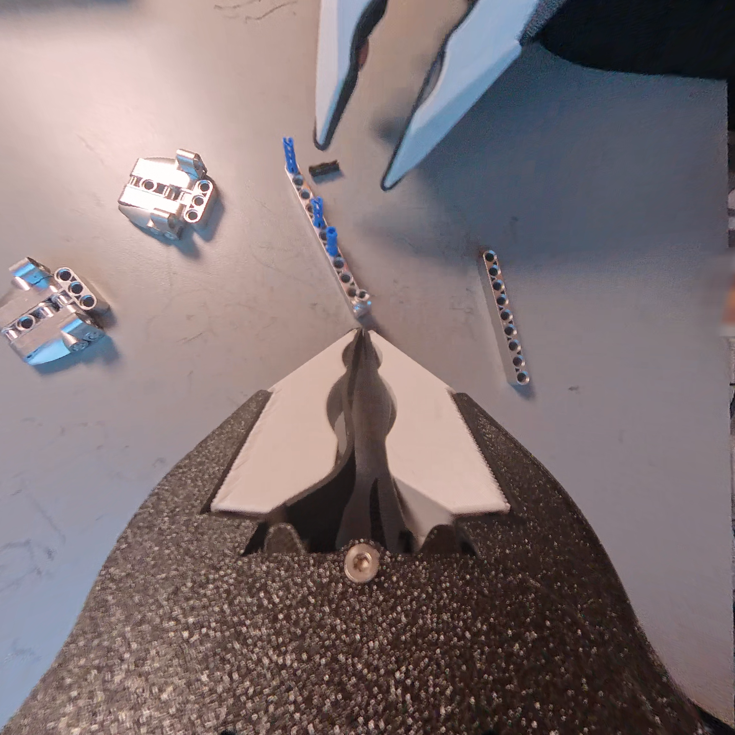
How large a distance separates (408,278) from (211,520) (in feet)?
0.452

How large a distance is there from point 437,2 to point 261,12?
107 millimetres

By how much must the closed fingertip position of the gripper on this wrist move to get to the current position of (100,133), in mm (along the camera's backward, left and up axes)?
(-4, 136, 105)

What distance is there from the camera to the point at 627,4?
17.9 centimetres

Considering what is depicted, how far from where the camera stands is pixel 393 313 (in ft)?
0.522

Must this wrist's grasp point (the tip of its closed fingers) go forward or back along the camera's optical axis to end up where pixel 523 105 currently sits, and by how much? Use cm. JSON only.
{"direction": "forward", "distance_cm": 3.3}

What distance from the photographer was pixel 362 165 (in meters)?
0.170

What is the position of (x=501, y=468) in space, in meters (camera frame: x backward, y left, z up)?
(-0.073, -0.032, -0.024)

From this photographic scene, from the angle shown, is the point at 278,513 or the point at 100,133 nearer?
the point at 278,513

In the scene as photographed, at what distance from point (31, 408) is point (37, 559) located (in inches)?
2.47

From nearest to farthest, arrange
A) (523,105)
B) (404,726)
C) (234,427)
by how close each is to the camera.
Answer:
(404,726) < (234,427) < (523,105)

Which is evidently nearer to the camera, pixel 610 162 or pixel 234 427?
pixel 234 427

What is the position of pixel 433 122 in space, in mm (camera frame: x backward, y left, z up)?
(-124, -26, 98)

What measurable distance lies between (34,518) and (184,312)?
10.5cm

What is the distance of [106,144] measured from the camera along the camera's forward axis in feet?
0.513

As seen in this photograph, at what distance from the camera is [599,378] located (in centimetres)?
16.4

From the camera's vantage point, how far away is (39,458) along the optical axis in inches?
5.23

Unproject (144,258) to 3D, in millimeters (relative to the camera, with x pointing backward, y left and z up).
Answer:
(-150, 109, 53)

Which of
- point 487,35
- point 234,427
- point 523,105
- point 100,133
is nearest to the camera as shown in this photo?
point 234,427

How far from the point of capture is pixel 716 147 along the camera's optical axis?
19.5 cm

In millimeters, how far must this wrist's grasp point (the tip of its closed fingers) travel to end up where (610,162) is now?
185

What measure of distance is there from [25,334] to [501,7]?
0.222m

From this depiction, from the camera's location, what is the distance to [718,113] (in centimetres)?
19.9

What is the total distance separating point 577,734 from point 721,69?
0.348 metres

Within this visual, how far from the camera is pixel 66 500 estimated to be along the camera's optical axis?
0.132 m

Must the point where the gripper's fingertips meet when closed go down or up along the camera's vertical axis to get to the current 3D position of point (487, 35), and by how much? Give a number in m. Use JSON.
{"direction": "up", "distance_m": 0.102}

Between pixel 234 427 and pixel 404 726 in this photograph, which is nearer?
pixel 404 726
